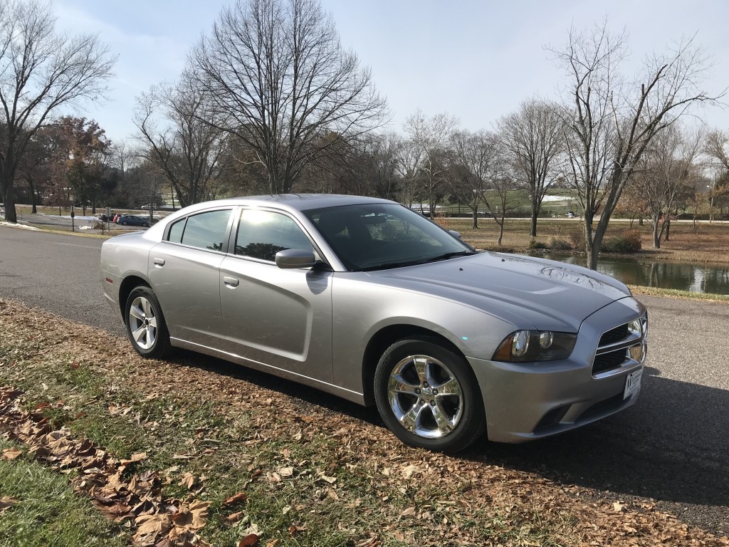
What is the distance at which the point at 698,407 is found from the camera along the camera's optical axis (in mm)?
4176

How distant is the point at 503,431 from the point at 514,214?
75059mm

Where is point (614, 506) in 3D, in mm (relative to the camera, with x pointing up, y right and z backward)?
(-1168, 1253, -2814)

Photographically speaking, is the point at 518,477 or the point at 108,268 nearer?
the point at 518,477

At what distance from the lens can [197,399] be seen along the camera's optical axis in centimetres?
427

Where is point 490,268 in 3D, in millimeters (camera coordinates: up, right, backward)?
(38, 899, -4020)

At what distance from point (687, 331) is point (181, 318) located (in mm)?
5830

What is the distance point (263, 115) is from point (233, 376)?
2296 cm

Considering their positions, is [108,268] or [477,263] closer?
[477,263]

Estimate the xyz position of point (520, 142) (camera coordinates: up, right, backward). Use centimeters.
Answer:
(1157, 1383, -4975)

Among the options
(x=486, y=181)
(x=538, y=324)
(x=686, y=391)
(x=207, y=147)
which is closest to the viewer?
(x=538, y=324)

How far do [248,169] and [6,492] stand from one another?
143 ft

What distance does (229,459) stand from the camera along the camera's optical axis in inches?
129

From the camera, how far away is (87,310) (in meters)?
7.70

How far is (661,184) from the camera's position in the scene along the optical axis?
41.6 metres

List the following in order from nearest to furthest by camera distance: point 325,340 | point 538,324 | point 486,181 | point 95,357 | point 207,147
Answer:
point 538,324 → point 325,340 → point 95,357 → point 207,147 → point 486,181

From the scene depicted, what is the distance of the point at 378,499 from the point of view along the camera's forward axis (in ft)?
9.29

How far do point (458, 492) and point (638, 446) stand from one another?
4.49 feet

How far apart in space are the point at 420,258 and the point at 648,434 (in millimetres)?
1925

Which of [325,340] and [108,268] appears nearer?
[325,340]

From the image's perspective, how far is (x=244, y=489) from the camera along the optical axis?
2908 millimetres

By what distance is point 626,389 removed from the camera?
335 centimetres

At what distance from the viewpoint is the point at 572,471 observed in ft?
10.5
